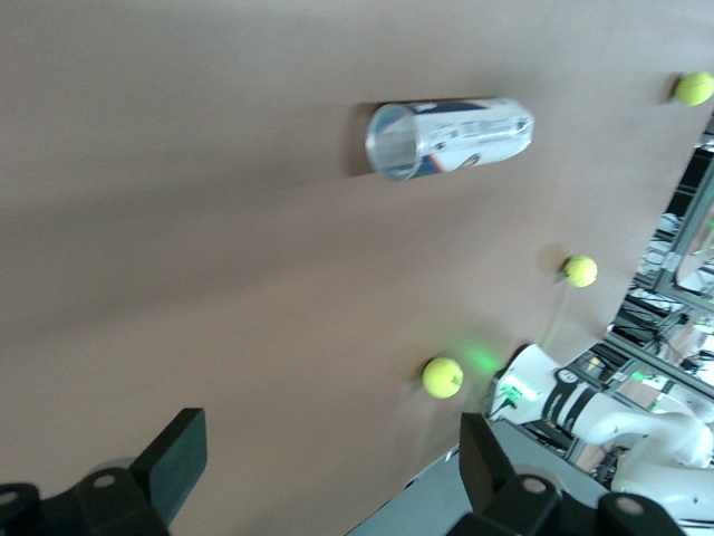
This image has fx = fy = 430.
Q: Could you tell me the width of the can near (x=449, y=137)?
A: 7.0 centimetres
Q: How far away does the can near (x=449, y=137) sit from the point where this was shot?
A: 42.5 centimetres
